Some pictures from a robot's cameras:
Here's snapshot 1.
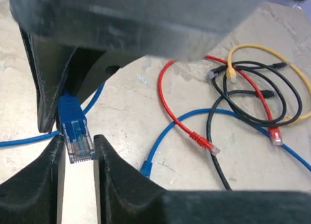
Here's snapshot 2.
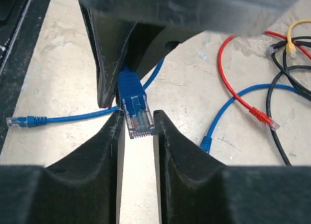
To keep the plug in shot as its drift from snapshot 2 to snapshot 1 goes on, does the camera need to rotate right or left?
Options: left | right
left
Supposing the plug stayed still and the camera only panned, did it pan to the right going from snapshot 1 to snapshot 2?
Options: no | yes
no
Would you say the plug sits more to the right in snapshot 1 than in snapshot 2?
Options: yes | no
no
